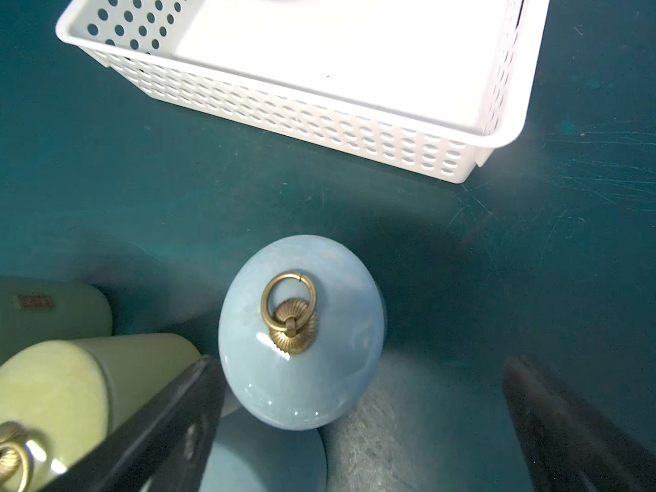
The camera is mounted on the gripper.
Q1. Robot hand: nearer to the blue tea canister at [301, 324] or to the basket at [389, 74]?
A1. The blue tea canister.

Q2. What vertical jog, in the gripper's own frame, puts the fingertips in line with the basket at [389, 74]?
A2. Up 6.4 cm.

